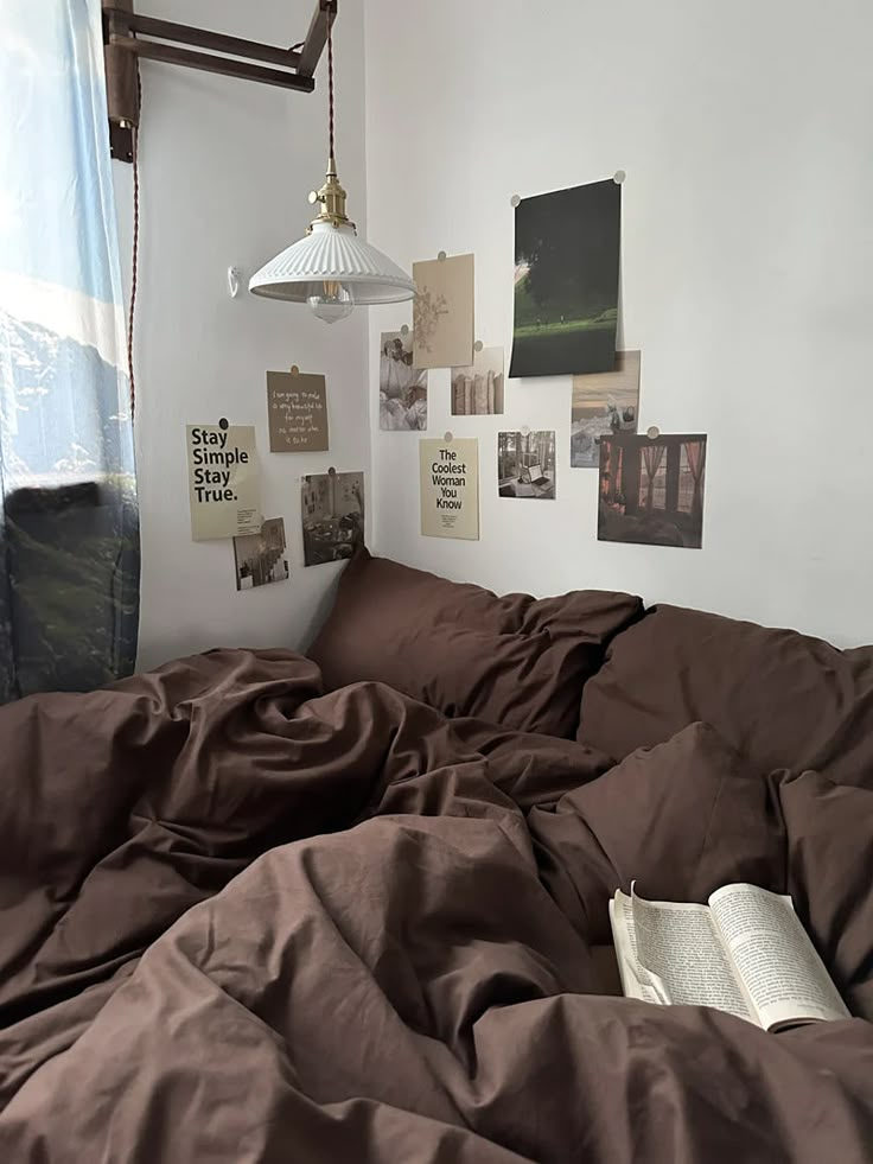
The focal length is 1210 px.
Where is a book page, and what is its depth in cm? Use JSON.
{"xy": [775, 956], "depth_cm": 143.0}
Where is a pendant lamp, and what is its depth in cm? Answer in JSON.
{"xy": [332, 254], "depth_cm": 176.2}
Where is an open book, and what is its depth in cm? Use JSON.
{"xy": [724, 958], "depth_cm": 147.8}
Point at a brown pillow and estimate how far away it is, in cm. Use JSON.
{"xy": [469, 644], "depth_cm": 210.6}
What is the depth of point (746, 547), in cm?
204.2
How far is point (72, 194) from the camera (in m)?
1.877
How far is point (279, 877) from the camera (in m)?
1.421
